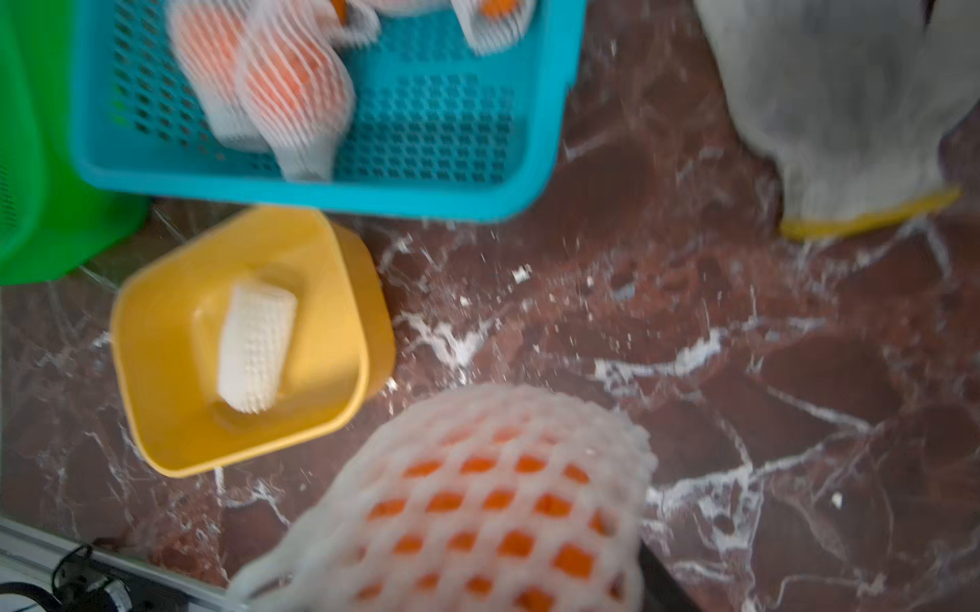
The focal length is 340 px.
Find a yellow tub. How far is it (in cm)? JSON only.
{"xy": [284, 247], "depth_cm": 30.9}
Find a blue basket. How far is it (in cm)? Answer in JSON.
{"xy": [450, 145], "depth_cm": 27.9}
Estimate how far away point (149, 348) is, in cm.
31.9
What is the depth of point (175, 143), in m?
0.296
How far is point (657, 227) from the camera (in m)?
0.243
